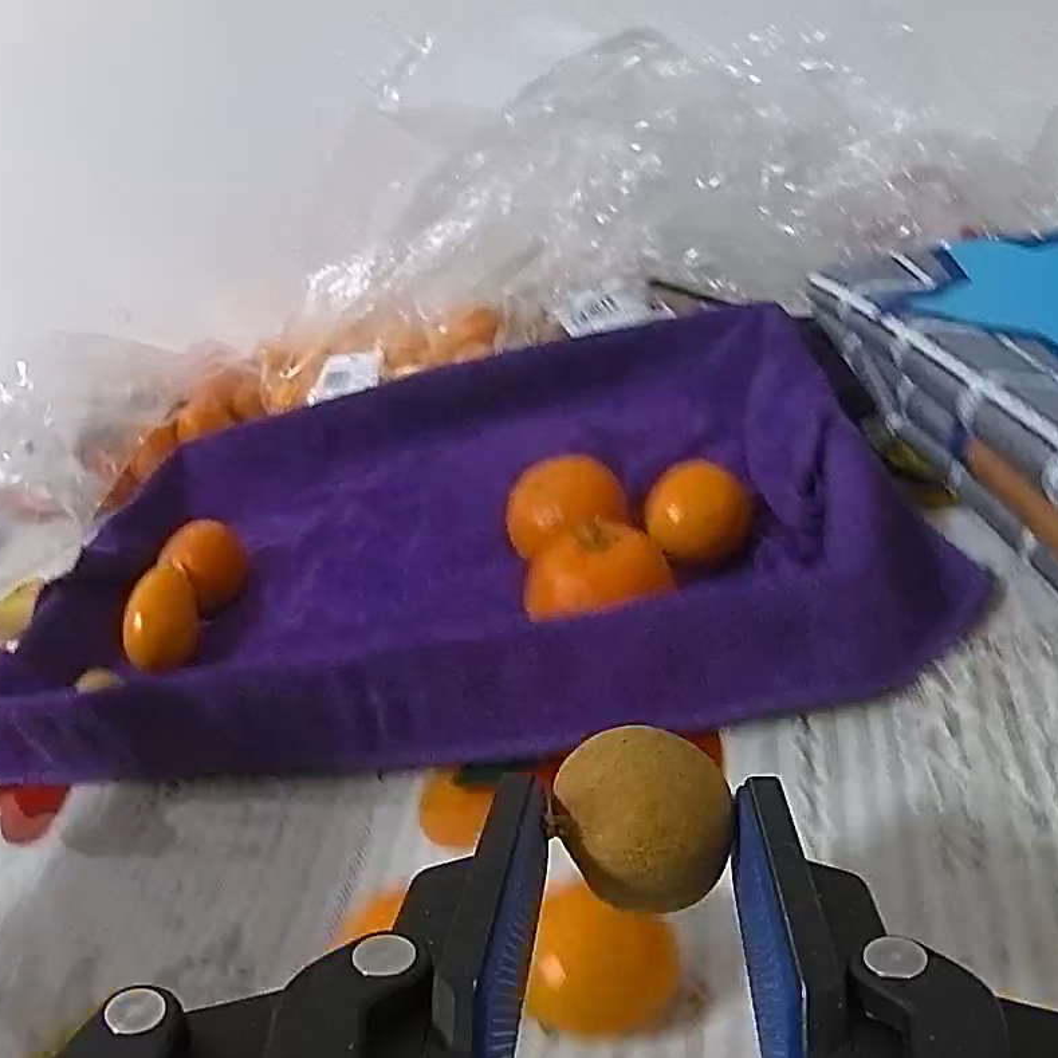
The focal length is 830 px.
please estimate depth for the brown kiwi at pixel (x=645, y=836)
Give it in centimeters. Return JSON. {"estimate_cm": 11}
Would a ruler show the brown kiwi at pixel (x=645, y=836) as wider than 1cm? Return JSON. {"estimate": true}
